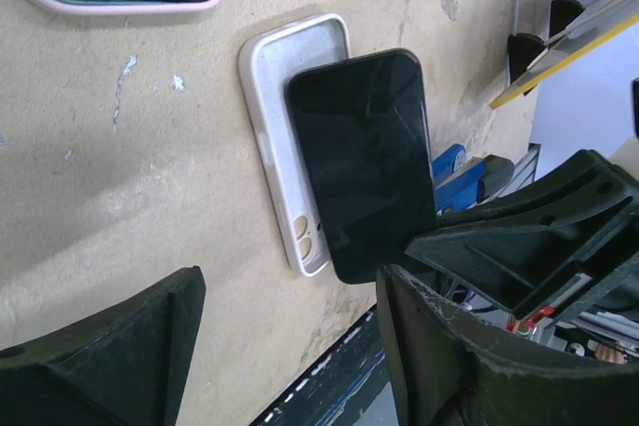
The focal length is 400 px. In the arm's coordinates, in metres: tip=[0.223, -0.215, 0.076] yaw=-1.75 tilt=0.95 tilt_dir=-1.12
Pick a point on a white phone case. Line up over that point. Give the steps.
White phone case: at (307, 44)
Spot straight below the gripper: (184, 225)
Offset right in the picture ~ 0.083 m
Offset up in the picture ~ 0.085 m
Picture right, in the arm's axes = (cos(yaw), sin(yaw)) = (cos(-1.75), sin(-1.75)) = (-0.178, -0.984)
Picture up, in the arm's axes = (-sin(yaw), cos(yaw)) = (0.984, -0.178)
Move = offset right * picture right + offset up * picture up = 0.083 * (-0.178, -0.984) + 0.085 * (0.984, -0.178) = (0.069, -0.097) m
Goal = tip + move = (0.223, -0.215) + (0.069, -0.097) = (0.292, -0.312) m
Distance to move = sqrt(0.069**2 + (-0.097)**2) = 0.119 m
Already lined up (within 0.02 m)? 0.119 >= 0.02, so no
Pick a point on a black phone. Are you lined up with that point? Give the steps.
Black phone: at (356, 105)
Spot straight below the gripper: (184, 225)
Offset right in the picture ~ 0.085 m
Offset up in the picture ~ 0.054 m
Picture right, in the arm's axes = (cos(yaw), sin(yaw)) = (cos(-1.75), sin(-1.75)) = (-0.178, -0.984)
Picture up, in the arm's axes = (-sin(yaw), cos(yaw)) = (0.984, -0.178)
Move = offset right * picture right + offset up * picture up = 0.085 * (-0.178, -0.984) + 0.054 * (0.984, -0.178) = (0.038, -0.093) m
Goal = tip + move = (0.223, -0.215) + (0.038, -0.093) = (0.261, -0.308) m
Distance to move = sqrt(0.038**2 + (-0.093)**2) = 0.100 m
Lined up (within 0.02 m)? 0.100 >= 0.02, so no
